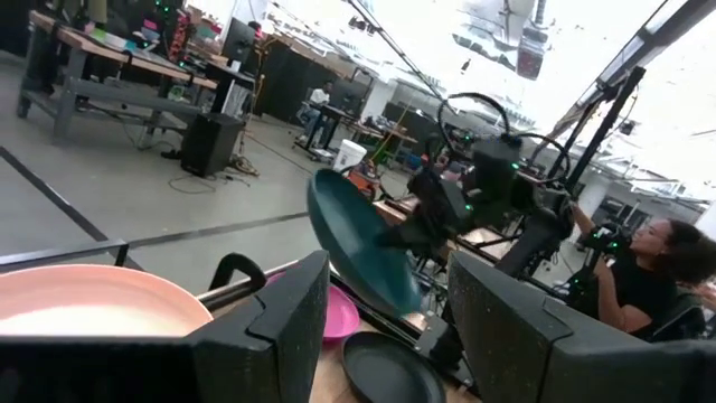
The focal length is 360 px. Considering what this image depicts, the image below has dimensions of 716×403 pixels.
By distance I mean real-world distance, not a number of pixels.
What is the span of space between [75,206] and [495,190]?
2.72 metres

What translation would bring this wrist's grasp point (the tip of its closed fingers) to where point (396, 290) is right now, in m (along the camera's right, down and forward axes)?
(0.038, 0.094, 0.365)

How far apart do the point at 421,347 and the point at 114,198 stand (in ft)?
8.80

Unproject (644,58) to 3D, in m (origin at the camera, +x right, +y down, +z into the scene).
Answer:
(1.809, -0.925, 2.272)

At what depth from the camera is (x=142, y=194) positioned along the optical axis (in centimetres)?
282.8

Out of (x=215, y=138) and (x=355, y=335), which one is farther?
(x=215, y=138)

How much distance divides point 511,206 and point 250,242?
260.9 cm

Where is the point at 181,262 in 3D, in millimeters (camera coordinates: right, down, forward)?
(-1126, 366, 2275)

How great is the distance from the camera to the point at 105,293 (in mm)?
346

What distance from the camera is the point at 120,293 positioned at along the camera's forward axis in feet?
1.15

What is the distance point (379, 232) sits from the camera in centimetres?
52.3

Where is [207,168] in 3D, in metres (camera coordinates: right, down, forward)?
(-1.556, -0.367, 3.681)

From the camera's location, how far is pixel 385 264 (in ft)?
1.65

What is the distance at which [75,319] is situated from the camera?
323 mm

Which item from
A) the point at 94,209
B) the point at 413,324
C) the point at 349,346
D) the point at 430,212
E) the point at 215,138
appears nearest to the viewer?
the point at 430,212

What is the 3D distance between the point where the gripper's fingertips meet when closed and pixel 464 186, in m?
0.42

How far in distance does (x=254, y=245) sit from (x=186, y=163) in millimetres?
1440

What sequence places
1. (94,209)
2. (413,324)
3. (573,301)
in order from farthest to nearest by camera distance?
(94,209) > (573,301) > (413,324)

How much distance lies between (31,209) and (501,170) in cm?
266.2

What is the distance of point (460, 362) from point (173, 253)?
6.948ft

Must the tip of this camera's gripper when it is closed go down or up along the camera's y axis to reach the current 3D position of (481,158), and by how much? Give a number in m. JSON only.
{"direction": "up", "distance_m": 0.082}

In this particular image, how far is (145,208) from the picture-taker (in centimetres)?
266.3

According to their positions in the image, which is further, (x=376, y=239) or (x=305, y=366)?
(x=376, y=239)

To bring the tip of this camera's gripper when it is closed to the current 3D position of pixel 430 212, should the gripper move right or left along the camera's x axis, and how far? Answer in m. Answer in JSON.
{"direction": "right", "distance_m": 0.082}

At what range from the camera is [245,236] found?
2.93 meters

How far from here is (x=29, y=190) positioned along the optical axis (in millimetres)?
2257

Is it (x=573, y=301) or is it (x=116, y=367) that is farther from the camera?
(x=573, y=301)
